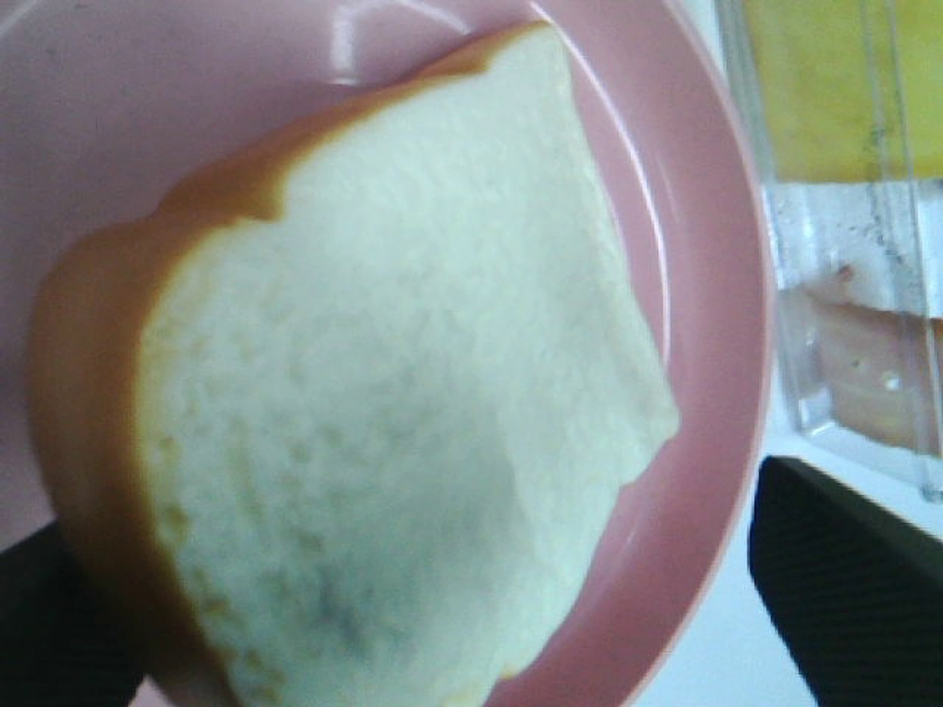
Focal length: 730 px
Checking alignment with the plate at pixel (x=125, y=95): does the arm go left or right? Left
